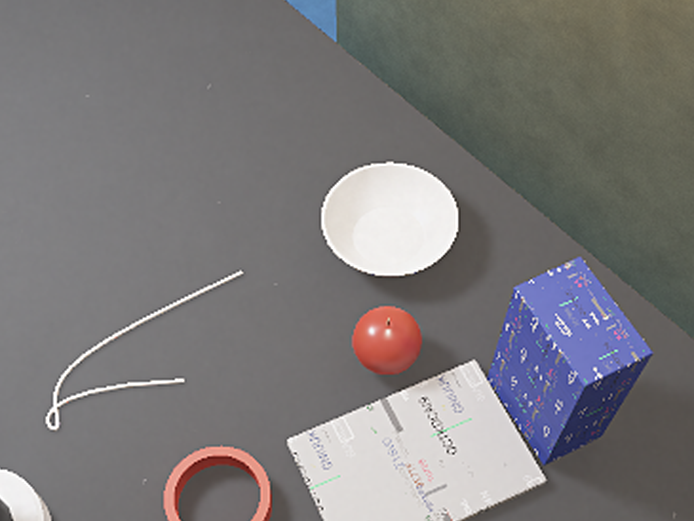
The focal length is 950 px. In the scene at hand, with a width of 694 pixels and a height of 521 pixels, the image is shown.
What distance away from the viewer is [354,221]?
98.4 centimetres

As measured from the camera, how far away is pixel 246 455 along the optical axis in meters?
0.825

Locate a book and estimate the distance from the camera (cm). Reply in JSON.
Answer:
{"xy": [413, 464], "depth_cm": 83.5}

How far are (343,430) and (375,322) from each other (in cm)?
10.2

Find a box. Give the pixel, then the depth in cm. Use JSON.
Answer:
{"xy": [565, 360], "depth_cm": 72.1}

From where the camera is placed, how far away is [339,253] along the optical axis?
926mm

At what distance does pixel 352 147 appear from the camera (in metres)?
1.043

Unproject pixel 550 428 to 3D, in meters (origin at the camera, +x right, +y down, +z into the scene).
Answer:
(0.171, 0.141, 0.798)

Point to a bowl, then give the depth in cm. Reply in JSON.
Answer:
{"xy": [390, 219], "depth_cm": 98.7}

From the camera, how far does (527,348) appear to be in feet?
2.553

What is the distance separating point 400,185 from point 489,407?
256mm

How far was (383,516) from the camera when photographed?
80.9 centimetres

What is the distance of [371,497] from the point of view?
81.8cm

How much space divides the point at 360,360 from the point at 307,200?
21.0cm

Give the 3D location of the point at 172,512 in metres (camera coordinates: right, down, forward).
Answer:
(-0.150, 0.215, 0.796)

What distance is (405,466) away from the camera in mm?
834
